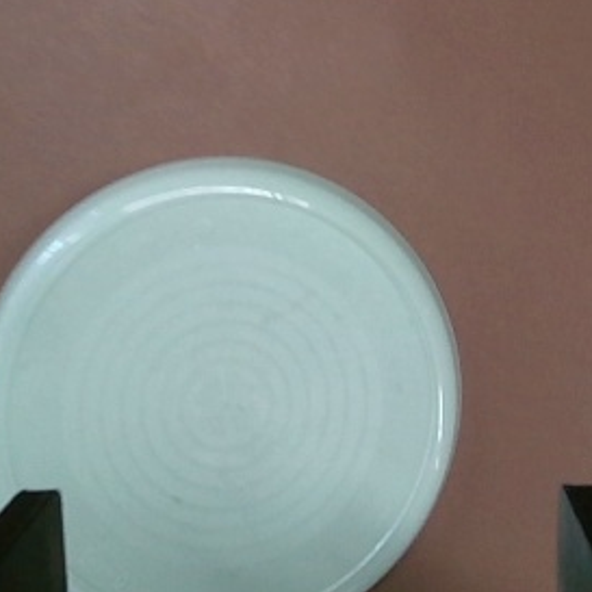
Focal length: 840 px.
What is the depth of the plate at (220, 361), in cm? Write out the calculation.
Real span ≈ 17.3 cm
Opposite edges: (69, 211), (368, 586)
Span in pixels = √((368 − 69)² + (586 − 211)²) = 480 px
Distance from the camera = focal length × real span ÷ span in pixels = 840 × 17.3 ÷ 480 = 30.3 cm
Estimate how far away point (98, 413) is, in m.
0.29
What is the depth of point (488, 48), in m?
0.35
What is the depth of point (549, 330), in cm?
33.7
